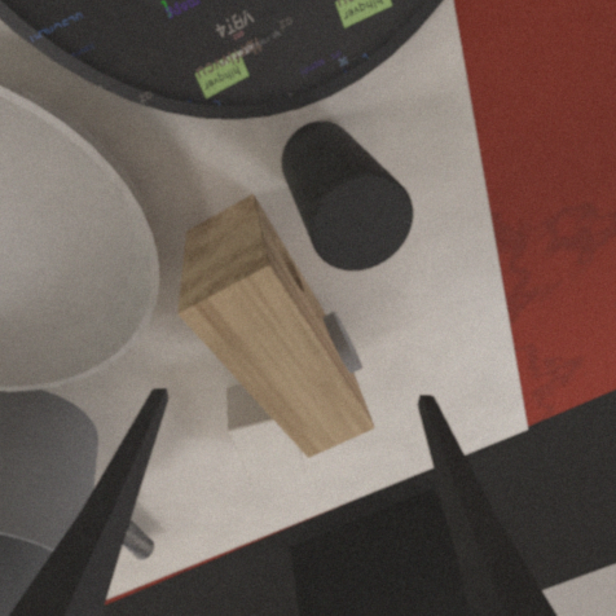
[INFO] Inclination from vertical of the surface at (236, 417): 0°
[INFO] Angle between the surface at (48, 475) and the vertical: 7°
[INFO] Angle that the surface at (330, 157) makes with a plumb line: 0°
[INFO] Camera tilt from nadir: 38°
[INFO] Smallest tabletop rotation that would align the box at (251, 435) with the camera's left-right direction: 81°
